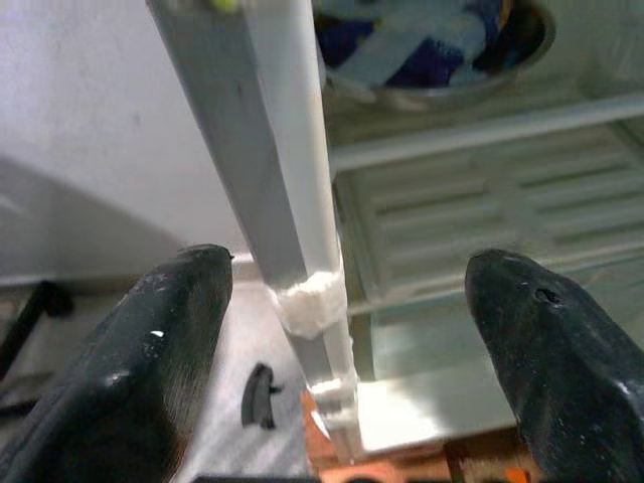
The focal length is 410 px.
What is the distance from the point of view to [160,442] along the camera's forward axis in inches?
2.48

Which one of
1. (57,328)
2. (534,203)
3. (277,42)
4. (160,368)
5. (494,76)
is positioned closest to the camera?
(160,368)

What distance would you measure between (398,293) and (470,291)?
0.815 feet

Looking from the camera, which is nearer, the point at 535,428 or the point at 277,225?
the point at 535,428

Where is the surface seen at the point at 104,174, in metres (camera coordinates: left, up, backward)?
(0.379, 0.113, -0.690)

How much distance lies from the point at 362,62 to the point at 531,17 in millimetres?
117

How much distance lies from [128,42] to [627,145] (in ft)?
1.926

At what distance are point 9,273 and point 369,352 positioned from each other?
84.6cm

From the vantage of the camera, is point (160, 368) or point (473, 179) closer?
point (160, 368)

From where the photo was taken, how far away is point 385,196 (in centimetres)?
40.1

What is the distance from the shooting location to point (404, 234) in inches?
14.69

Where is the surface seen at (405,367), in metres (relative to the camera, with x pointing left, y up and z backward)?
(-0.101, -0.163, -0.519)

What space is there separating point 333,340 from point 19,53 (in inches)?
22.99

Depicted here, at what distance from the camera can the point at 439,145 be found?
9.21 inches

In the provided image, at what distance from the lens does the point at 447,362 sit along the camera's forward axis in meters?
0.533

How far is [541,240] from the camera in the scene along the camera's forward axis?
352 mm

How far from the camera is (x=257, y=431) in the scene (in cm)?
75.2

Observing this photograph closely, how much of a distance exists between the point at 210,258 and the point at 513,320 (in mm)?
68

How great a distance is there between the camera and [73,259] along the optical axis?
0.862 m

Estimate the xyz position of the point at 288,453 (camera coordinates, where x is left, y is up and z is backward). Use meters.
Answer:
(0.068, -0.382, -0.725)

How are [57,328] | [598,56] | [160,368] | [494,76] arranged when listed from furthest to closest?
[57,328], [598,56], [494,76], [160,368]

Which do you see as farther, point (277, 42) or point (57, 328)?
point (57, 328)

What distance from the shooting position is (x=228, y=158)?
10.1 cm
